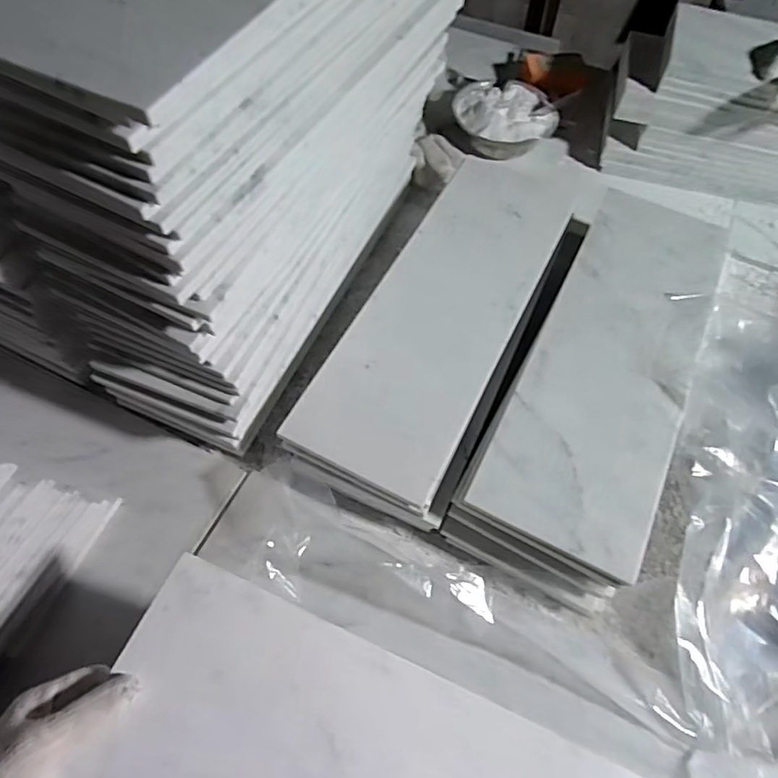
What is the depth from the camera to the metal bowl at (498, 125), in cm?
83.7
